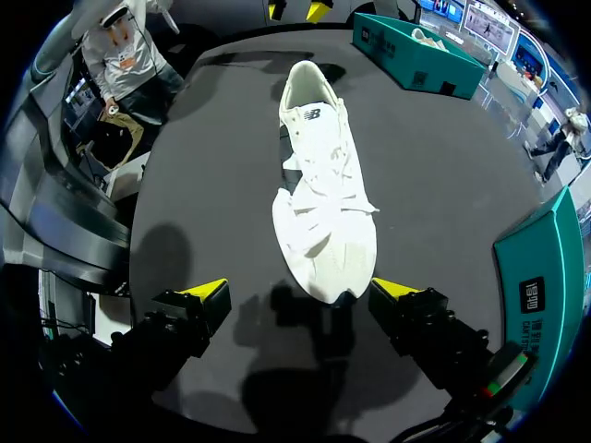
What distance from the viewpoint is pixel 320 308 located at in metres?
0.202

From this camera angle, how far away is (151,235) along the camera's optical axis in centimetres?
25.1

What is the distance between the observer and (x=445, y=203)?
24.1cm

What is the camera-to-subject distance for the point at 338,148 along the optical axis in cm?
18.6

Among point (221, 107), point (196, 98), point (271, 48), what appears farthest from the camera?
point (271, 48)

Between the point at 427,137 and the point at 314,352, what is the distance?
0.394 meters

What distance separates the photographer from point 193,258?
9.21 inches

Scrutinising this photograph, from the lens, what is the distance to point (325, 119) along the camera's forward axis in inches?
7.54

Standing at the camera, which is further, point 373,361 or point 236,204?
point 236,204

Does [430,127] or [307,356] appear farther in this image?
[430,127]

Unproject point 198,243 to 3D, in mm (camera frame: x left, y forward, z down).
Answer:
(141, 243, 42)

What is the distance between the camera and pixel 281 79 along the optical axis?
15.42 inches

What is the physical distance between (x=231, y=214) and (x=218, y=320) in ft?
0.600

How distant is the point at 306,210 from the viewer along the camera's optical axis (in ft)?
0.589

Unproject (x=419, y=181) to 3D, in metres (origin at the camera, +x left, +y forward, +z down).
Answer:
(-0.184, 0.258, -0.048)

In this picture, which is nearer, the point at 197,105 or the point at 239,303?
the point at 239,303

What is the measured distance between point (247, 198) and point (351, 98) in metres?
0.293

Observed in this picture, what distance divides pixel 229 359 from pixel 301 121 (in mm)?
291

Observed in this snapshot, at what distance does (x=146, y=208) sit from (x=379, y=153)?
0.411 metres

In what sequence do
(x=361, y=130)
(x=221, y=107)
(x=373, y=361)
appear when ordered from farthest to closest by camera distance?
(x=221, y=107)
(x=361, y=130)
(x=373, y=361)

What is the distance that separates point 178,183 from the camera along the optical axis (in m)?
0.288

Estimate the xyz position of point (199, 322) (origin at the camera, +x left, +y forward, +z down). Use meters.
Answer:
(0.045, 0.069, 0.049)

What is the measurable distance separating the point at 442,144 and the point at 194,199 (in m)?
0.453
